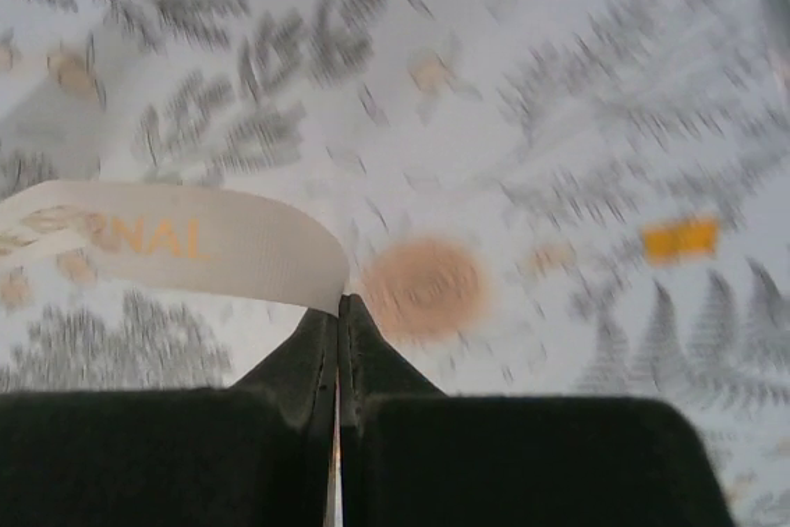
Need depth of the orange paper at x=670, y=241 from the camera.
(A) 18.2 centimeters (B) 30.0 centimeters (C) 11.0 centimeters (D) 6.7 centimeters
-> A
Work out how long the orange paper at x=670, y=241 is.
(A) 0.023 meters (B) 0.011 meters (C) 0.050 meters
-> A
